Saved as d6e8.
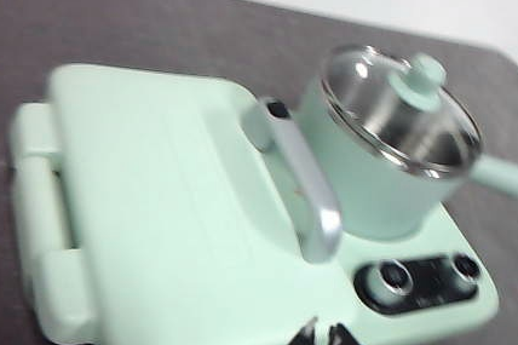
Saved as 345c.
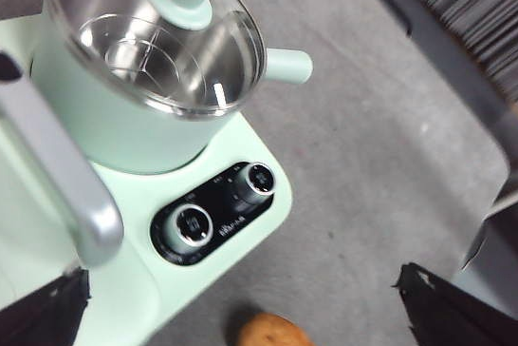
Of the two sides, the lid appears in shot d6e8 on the right.
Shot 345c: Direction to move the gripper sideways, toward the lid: left.
